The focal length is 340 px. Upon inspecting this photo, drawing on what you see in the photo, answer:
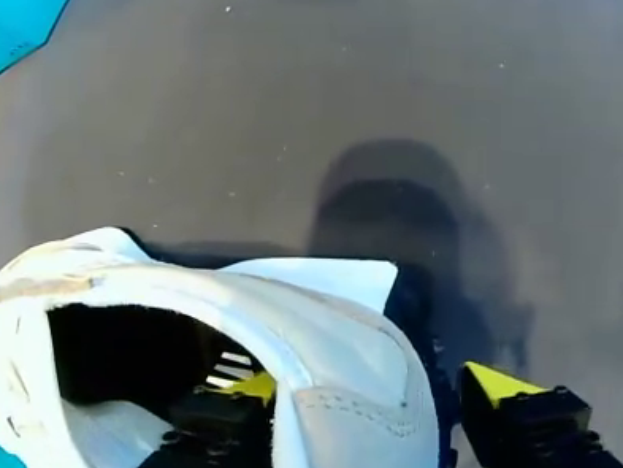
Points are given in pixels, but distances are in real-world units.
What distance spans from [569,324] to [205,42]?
261mm

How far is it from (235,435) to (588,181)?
0.619ft

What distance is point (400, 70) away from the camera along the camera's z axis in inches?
5.97

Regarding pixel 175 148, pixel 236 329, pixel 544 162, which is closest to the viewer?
pixel 236 329

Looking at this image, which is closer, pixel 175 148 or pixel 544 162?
pixel 544 162

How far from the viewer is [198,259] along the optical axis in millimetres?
167

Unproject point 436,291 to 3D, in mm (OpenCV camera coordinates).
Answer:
(56, 26, 143)

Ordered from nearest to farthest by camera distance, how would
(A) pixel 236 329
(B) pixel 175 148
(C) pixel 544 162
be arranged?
(A) pixel 236 329
(C) pixel 544 162
(B) pixel 175 148

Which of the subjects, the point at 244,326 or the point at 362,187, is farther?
the point at 362,187

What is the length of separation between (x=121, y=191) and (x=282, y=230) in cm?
10.9

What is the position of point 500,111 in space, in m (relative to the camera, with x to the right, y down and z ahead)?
(0.092, -0.063, 0.140)

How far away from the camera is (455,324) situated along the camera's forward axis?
5.53 inches

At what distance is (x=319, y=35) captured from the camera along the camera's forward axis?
0.529 ft

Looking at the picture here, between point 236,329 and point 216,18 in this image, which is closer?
point 236,329

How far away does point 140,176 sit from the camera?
0.178m

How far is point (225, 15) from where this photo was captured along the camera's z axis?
6.88 inches

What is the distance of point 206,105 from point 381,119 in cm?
9.6

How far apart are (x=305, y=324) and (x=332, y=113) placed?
0.375 feet

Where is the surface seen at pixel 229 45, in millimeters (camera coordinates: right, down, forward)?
(-54, -109, 172)

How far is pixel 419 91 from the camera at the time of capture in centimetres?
14.9

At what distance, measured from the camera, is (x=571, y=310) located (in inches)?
5.04

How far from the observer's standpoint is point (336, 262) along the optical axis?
0.467 ft

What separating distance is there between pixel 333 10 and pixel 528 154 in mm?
134
